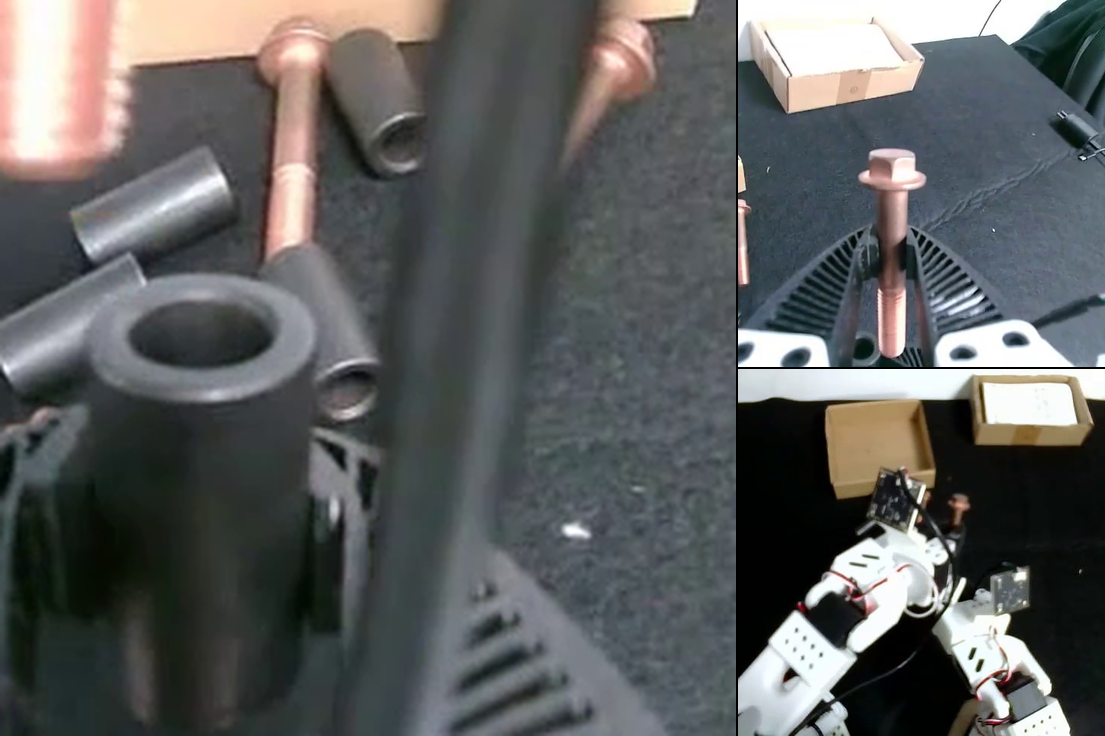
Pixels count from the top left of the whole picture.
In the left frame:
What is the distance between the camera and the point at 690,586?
21.2cm

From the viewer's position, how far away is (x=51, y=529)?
111mm

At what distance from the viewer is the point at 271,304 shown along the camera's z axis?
112 millimetres

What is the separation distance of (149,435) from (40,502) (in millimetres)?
15

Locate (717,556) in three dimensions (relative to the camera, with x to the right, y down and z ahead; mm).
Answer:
(52, 28, 214)

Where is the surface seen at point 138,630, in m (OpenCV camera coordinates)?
(-0.020, 0.023, 0.119)

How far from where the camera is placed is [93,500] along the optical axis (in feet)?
0.37

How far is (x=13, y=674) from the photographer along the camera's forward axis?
9.6 centimetres

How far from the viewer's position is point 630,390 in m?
0.24

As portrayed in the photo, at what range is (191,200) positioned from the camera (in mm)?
258

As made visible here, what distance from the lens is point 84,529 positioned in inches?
4.45

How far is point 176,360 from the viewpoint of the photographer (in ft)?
0.38

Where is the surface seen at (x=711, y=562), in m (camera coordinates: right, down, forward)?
(0.051, 0.029, 0.214)
